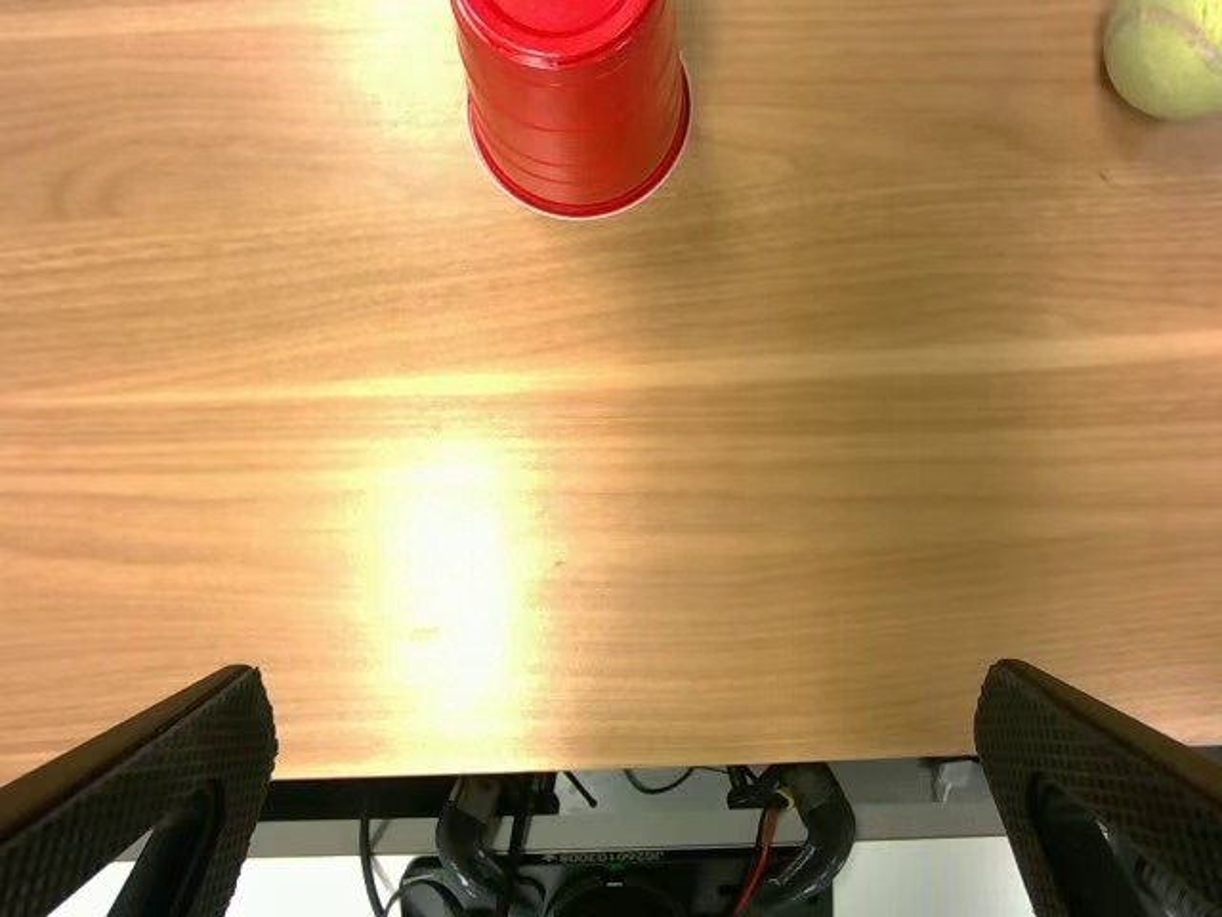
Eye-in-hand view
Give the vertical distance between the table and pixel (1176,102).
3.1 centimeters
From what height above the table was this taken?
33.2 centimeters
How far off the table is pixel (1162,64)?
4.1 centimeters
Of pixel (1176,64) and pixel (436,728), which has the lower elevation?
pixel (436,728)
